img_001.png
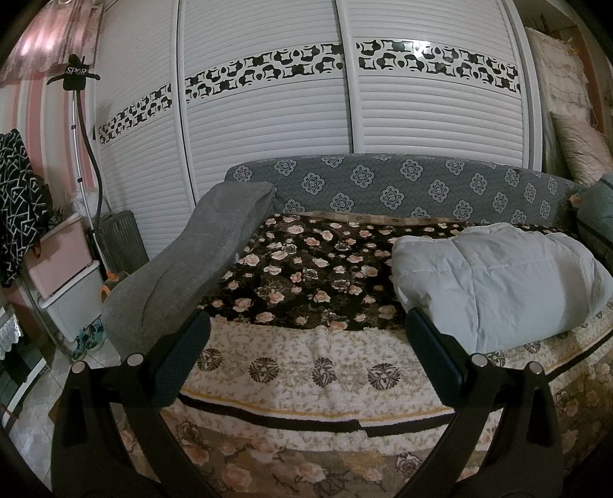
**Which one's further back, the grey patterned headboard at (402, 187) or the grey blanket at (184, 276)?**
The grey patterned headboard, I'd say.

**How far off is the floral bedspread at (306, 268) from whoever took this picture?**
The depth is 0.588 m.

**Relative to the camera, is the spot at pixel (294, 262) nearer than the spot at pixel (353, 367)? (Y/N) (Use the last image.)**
N

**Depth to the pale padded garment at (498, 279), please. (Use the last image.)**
Its depth is about 0.299 m.

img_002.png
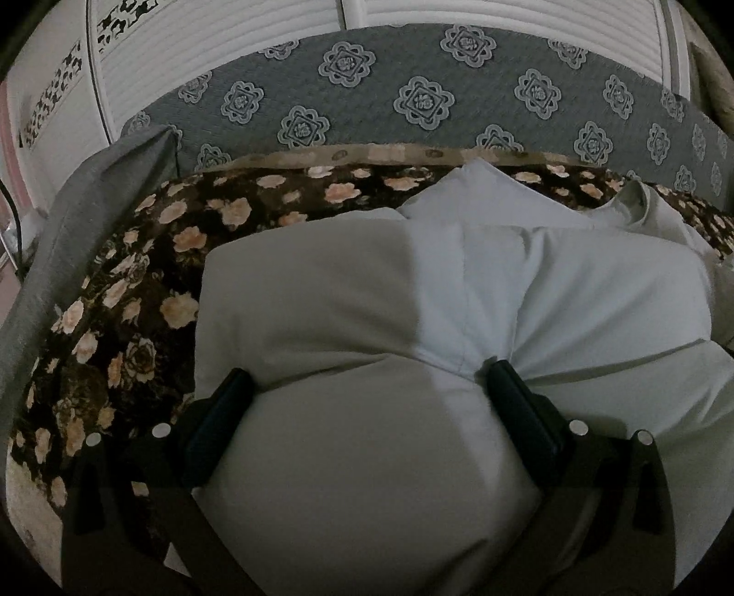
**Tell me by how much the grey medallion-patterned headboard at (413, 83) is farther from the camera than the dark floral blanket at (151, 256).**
Close to 0.069 m.

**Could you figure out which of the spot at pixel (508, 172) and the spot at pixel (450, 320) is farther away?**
The spot at pixel (508, 172) is further away.

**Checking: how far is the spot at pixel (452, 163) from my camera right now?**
Estimated at 0.290 m.

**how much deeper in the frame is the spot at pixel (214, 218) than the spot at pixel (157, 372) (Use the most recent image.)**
That's about 0.104 m.

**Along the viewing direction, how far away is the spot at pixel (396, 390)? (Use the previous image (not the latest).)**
Maybe 0.278 m.

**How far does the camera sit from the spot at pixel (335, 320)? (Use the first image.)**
0.430 m from the camera.

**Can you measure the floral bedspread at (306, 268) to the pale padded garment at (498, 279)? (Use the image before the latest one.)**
0.433 m

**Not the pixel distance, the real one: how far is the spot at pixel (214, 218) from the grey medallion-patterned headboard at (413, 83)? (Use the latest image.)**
Close to 0.300 m.

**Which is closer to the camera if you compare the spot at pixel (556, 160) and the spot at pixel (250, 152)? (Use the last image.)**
The spot at pixel (556, 160), I think.

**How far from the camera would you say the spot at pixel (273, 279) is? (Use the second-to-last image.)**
The spot at pixel (273, 279) sits about 0.552 m away.

